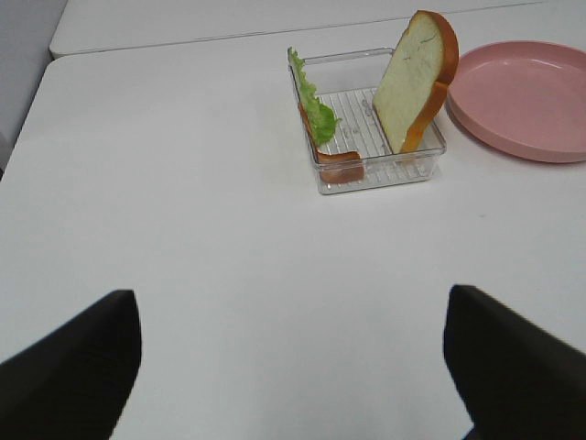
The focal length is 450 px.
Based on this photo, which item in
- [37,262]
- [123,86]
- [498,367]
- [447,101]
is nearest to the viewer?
[498,367]

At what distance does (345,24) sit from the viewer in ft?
2.303

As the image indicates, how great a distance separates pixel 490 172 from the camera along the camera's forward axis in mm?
487

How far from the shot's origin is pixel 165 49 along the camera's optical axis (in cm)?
67.7

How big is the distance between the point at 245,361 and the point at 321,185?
19.3cm

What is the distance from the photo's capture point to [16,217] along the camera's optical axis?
474mm

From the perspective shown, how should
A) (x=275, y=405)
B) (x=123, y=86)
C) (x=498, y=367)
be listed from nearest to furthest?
(x=498, y=367) < (x=275, y=405) < (x=123, y=86)

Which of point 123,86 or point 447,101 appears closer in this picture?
point 447,101

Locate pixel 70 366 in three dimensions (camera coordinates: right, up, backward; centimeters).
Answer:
(-4.1, -3.1, -8.5)

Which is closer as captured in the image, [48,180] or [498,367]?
[498,367]

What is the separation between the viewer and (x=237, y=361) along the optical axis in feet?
1.195

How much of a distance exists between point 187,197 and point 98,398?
39.4 cm

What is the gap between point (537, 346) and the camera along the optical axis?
0.087 meters

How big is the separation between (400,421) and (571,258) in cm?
22.1

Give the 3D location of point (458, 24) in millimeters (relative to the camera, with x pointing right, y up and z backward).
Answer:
(252, 265, -687)

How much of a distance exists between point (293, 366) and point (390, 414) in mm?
80

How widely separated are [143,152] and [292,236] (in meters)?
0.216

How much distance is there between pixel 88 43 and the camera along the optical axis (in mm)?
695

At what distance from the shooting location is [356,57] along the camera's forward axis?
56.2 centimetres

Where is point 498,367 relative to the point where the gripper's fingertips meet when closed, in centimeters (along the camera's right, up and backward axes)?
(4.3, -0.3, 2.6)

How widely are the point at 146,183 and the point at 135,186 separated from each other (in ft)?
0.042

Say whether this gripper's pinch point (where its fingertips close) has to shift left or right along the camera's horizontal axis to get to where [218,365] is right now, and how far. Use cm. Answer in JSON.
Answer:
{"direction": "left", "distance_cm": 5.8}

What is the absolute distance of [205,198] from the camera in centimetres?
48.0

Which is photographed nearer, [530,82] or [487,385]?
[487,385]

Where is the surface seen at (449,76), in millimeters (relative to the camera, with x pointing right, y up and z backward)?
(148, 116, -427)

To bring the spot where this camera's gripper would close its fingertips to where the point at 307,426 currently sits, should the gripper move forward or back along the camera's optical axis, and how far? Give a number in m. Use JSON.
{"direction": "forward", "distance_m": 0.210}

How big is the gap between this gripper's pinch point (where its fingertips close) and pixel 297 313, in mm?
277
